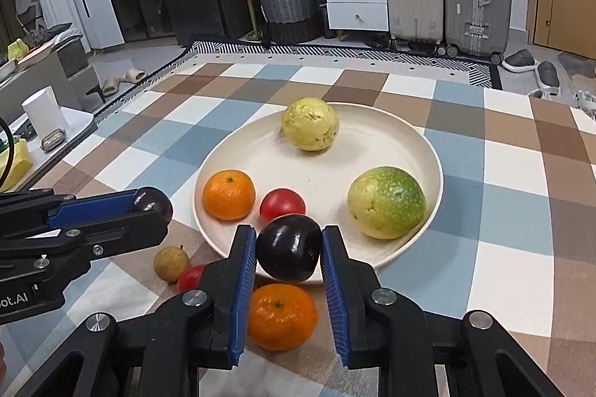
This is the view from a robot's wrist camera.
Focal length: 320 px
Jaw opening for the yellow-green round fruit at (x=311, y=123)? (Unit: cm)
5.3 cm
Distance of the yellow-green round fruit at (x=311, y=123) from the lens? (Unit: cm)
28.8 cm
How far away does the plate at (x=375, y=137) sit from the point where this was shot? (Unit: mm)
310 mm
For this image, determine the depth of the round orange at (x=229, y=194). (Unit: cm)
24.5 cm
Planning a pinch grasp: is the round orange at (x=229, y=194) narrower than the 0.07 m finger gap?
yes
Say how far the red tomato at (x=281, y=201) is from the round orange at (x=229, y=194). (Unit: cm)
4.2 cm
